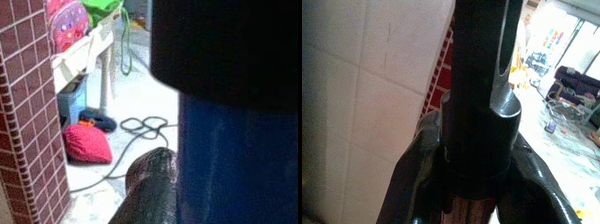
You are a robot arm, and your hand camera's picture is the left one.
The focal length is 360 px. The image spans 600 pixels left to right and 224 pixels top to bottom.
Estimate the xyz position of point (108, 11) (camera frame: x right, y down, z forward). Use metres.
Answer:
(-0.121, -0.305, 1.148)

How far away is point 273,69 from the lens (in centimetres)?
5.0

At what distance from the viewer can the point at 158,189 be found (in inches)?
2.83

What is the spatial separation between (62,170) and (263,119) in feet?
3.18

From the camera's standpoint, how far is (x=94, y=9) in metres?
1.15

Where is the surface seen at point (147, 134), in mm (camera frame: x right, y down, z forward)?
(-6, 85, 1357)

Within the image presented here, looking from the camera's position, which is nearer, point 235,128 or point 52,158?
point 235,128

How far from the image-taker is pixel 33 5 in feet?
2.41

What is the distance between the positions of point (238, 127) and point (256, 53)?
0.036 ft

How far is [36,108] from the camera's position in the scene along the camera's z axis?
807mm

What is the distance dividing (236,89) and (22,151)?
0.79 metres

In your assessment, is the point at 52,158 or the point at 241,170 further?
the point at 52,158

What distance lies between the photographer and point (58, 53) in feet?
3.17

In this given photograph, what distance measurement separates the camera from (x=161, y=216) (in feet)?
0.21

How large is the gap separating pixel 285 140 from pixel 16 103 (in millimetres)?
735

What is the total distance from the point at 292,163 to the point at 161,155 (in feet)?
0.13

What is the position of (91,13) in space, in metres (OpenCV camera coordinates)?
(-0.175, -0.298, 1.158)

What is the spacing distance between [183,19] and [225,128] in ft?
0.06

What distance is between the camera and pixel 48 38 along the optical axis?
0.80m

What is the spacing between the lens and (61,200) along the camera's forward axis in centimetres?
99.8
